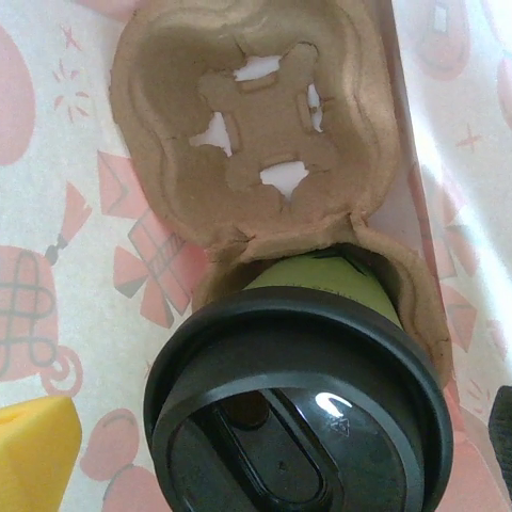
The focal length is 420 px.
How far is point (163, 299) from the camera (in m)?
0.18
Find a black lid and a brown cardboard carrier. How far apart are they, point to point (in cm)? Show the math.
Black lid: pixel (298, 346), depth ≈ 10.4 cm
Brown cardboard carrier: pixel (153, 75), depth ≈ 16.9 cm
Difference across the image ≈ 11.1 cm
Depth difference = 16.9 − 10.4 = 6.5 cm
Straight-line distance = √(difference across the image² + depth difference²) = √(11.1² + 6.5²) = 12.9 cm
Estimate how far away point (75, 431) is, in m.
0.09
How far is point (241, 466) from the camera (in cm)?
11.4
